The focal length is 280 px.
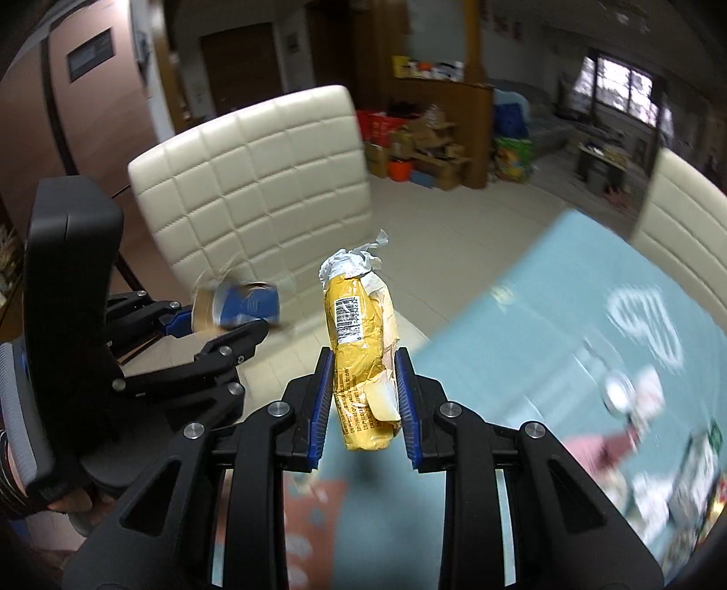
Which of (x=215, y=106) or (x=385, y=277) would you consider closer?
(x=385, y=277)

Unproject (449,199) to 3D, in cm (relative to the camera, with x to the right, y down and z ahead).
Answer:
(63.9, -68.2, 192.4)

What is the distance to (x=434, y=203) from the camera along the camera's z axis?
188.2cm

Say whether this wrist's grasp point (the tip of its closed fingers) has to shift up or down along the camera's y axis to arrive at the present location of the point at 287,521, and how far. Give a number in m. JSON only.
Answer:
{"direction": "down", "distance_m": 0.136}

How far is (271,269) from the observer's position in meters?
0.497

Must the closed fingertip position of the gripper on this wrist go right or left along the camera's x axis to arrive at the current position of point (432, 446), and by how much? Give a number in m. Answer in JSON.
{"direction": "right", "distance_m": 0.018}

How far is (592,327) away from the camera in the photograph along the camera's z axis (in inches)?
9.26

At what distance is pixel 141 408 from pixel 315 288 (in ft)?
1.657

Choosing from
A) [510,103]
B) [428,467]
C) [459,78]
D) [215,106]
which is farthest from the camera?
[215,106]

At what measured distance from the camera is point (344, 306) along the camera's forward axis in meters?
0.121

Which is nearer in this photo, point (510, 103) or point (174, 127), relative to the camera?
point (174, 127)

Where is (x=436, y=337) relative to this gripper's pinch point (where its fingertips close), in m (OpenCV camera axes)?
(0.070, 0.009, 0.135)

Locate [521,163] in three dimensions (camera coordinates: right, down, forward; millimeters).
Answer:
(1374, -1106, 1958)

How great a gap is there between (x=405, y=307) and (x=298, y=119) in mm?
1002

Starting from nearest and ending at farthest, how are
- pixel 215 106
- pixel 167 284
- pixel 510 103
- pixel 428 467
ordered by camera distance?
pixel 428 467, pixel 167 284, pixel 510 103, pixel 215 106

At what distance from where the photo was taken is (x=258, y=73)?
272.5 cm

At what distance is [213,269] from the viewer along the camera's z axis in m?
0.422

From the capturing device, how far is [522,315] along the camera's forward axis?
0.858ft

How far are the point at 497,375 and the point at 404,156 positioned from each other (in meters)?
2.173

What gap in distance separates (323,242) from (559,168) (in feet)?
10.567

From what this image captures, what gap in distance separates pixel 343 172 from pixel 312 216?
0.096m

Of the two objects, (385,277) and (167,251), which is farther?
(385,277)

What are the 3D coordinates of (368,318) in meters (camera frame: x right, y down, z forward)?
(0.002, 0.011, 0.117)

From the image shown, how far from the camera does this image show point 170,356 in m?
1.153

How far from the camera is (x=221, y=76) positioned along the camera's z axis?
244.7 cm

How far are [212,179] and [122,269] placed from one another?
1016 millimetres

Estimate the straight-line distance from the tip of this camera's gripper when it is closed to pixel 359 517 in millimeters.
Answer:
129
